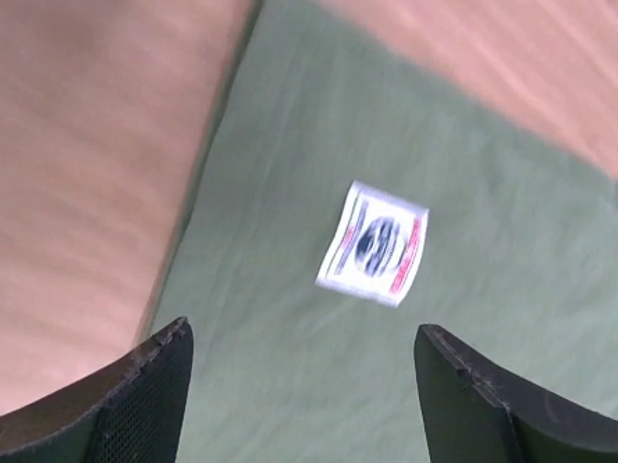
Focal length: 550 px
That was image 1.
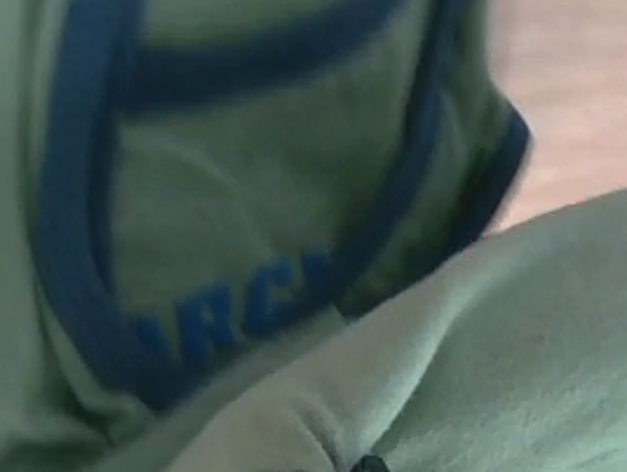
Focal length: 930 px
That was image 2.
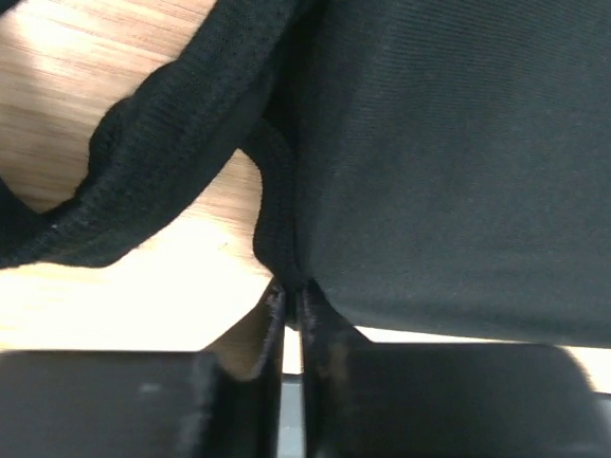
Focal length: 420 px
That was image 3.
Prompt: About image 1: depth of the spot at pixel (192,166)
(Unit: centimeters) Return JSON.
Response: {"result_cm": 18.8}

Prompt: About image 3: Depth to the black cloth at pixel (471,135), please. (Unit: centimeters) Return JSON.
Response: {"result_cm": 12.5}

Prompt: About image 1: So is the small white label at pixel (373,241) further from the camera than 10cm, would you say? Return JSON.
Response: {"result": true}

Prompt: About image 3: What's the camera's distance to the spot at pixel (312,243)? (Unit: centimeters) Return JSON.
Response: {"result_cm": 13.5}

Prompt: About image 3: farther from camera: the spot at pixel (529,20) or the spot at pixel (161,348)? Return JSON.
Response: {"result": "spot at pixel (161,348)"}

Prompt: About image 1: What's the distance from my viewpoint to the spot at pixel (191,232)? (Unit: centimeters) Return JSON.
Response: {"result_cm": 19.2}

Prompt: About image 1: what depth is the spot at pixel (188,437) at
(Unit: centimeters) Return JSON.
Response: {"result_cm": 20.5}

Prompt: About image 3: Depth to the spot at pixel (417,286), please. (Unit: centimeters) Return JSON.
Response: {"result_cm": 16.0}

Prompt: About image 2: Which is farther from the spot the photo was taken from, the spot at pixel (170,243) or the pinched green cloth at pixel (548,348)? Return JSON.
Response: {"result": "spot at pixel (170,243)"}

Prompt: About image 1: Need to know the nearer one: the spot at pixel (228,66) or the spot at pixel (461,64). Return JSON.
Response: {"result": "spot at pixel (228,66)"}

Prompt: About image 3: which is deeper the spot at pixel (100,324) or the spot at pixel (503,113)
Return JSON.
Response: {"result": "spot at pixel (100,324)"}

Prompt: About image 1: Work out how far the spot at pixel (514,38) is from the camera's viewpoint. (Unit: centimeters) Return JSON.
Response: {"result_cm": 22.7}

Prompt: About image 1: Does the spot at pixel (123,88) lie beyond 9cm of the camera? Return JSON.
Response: {"result": true}

